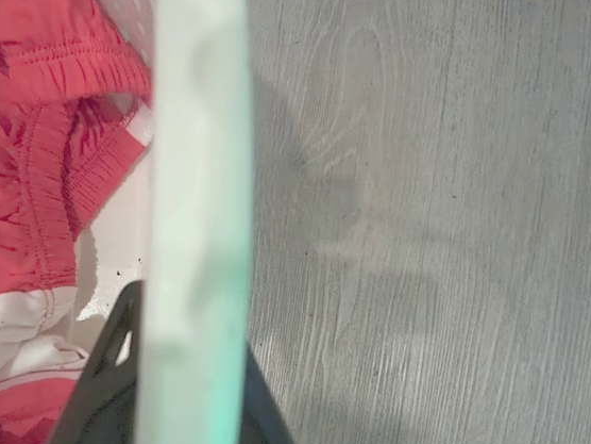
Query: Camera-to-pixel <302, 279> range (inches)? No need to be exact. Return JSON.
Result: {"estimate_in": 18}
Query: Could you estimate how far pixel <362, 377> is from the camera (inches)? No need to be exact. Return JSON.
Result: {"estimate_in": 18}
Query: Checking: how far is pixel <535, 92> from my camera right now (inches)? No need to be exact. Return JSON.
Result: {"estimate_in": 19}
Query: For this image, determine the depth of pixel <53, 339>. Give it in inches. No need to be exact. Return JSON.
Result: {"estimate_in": 7}
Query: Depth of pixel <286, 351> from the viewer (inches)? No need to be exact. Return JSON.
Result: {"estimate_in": 18}
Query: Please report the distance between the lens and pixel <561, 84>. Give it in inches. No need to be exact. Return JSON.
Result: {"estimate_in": 19}
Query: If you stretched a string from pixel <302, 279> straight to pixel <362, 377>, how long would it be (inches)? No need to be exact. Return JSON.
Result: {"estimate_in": 4}
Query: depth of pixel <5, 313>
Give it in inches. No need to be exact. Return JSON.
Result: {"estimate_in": 6}
